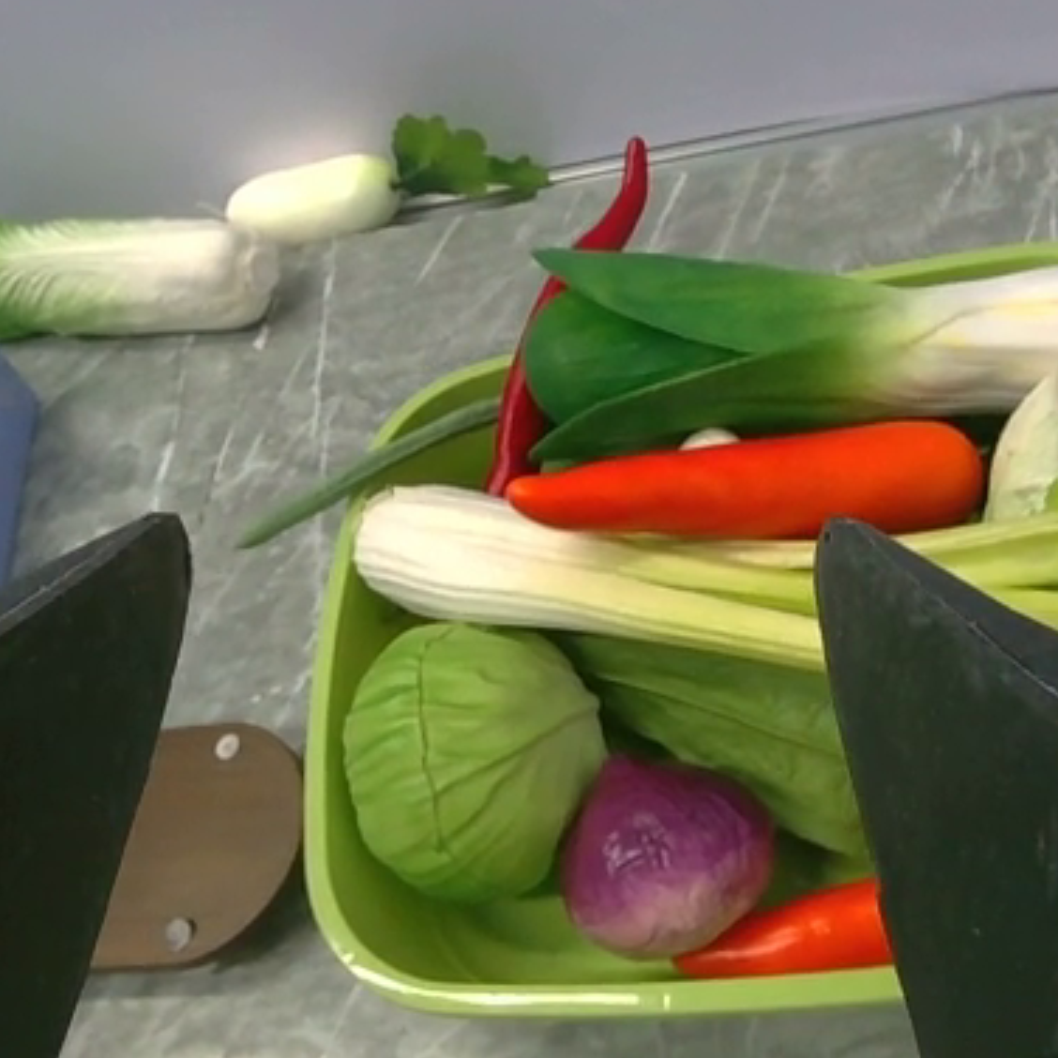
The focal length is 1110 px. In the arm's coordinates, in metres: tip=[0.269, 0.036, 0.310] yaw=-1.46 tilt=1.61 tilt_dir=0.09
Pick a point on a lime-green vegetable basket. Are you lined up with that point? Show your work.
Lime-green vegetable basket: at (505, 946)
Where the gripper would land, going straight down: (779, 985)
Offset right in the picture ≈ -0.107 m
Offset up in the picture ≈ 0.038 m
Picture right, in the arm's axes = (cos(yaw), sin(yaw)) = (cos(-1.46), sin(-1.46)) = (0.111, -0.994)
Picture up, in the arm's axes = (-sin(yaw), cos(yaw)) = (0.994, 0.111)
Move = offset right × picture right + offset up × picture up = -0.107 × (0.111, -0.994) + 0.038 × (0.994, 0.111) = (0.026, 0.111) m
Target = tip + move = (0.269, 0.036) + (0.026, 0.111) = (0.295, 0.147) m
Length of the move = √(0.026² + 0.111²) = 0.114 m
Lined up (within 0.02 m)? 0.114 ≥ 0.02, so no
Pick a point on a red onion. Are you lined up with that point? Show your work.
Red onion: at (668, 848)
Where the gripper would land, going straight down: (779, 985)
Offset right in the picture ≈ -0.030 m
Offset up in the picture ≈ 0.045 m
Picture right, in the arm's axes = (cos(yaw), sin(yaw)) = (cos(-1.46), sin(-1.46)) = (0.111, -0.994)
Picture up, in the arm's axes = (-sin(yaw), cos(yaw)) = (0.994, 0.111)
Move = offset right × picture right + offset up × picture up = -0.030 × (0.111, -0.994) + 0.045 × (0.994, 0.111) = (0.041, 0.035) m
Target = tip + move = (0.269, 0.036) + (0.041, 0.035) = (0.310, 0.071) m
Length of the move = √(0.041² + 0.035²) = 0.054 m
Lined up (within 0.02 m)? 0.054 ≥ 0.02, so no
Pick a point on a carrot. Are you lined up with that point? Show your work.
Carrot: at (893, 474)
Where the gripper would land, going straight down: (779, 985)
Offset right in the picture ≈ 0.065 m
Offset up in the picture ≈ 0.163 m
Picture right, in the arm's axes = (cos(yaw), sin(yaw)) = (cos(-1.46), sin(-1.46)) = (0.111, -0.994)
Picture up, in the arm's axes = (-sin(yaw), cos(yaw)) = (0.994, 0.111)
Move = offset right × picture right + offset up × picture up = 0.065 × (0.111, -0.994) + 0.163 × (0.994, 0.111) = (0.169, -0.047) m
Target = tip + move = (0.269, 0.036) + (0.169, -0.047) = (0.438, -0.011) m
Length of the move = √(0.169² + (-0.047)²) = 0.175 m
Lined up (within 0.02 m)? 0.175 ≥ 0.02, so no
